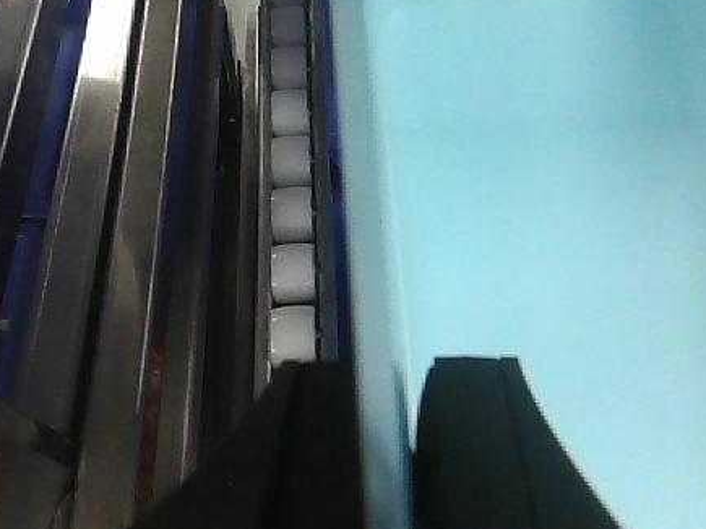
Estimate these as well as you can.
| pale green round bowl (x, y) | not visible |
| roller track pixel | 292,151 |
